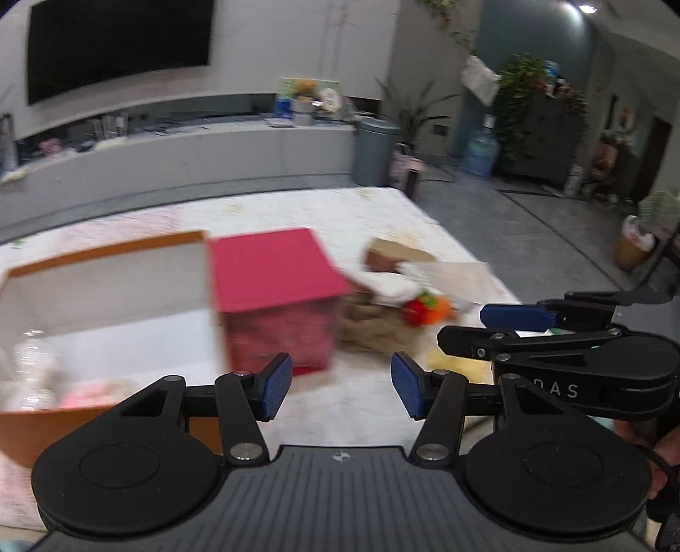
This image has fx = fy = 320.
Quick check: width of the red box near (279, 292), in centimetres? 11.7 centimetres
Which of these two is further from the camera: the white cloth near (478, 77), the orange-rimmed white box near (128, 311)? The white cloth
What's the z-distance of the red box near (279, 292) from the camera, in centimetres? 29.2 centimetres
